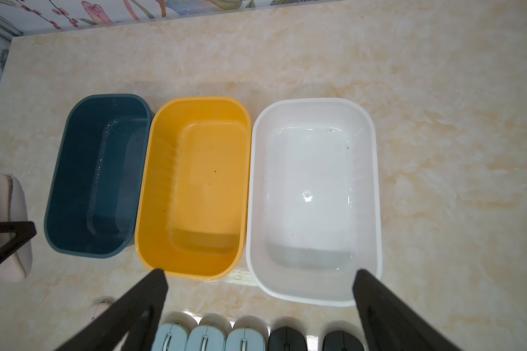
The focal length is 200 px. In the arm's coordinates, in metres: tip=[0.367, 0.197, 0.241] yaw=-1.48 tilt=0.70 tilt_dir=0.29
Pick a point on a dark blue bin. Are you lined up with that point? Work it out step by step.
Dark blue bin: pixel (89, 225)
Where the gripper would land if lowered vertically: (284, 238)
Gap right in the image ≈ -0.354 m
Gap up in the image ≈ 0.014 m
Image right, in the arm's axes = (cos(yaw), sin(yaw)) = (cos(-1.48), sin(-1.48)) = (0.091, -0.996)
Image up, in the arm's axes = (-sin(yaw), cos(yaw)) = (0.996, 0.091)
Move = gap right × image right + gap up × image up = -0.354 × (0.091, -0.996) + 0.014 × (0.996, 0.091) = (-0.018, 0.354) m
Target = tip + move = (0.367, 0.197) + (-0.018, 0.354) = (0.349, 0.551) m
Distance to move = √((-0.018)² + 0.354²) = 0.354 m
Lined up (within 0.02 m)? 0.354 ≥ 0.02, so no
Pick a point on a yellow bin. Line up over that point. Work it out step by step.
Yellow bin: pixel (194, 195)
Where the gripper would land if lowered vertically: (284, 238)
Gap right in the image ≈ -0.155 m
Gap up in the image ≈ 0.064 m
Image right, in the arm's axes = (cos(yaw), sin(yaw)) = (cos(-1.48), sin(-1.48)) = (0.091, -0.996)
Image up, in the arm's axes = (-sin(yaw), cos(yaw)) = (0.996, 0.091)
Move = gap right × image right + gap up × image up = -0.155 × (0.091, -0.996) + 0.064 × (0.996, 0.091) = (0.050, 0.160) m
Target = tip + move = (0.367, 0.197) + (0.050, 0.160) = (0.417, 0.357) m
Distance to move = √(0.050² + 0.160²) = 0.168 m
Already lined up (within 0.02 m)? 0.168 ≥ 0.02, so no
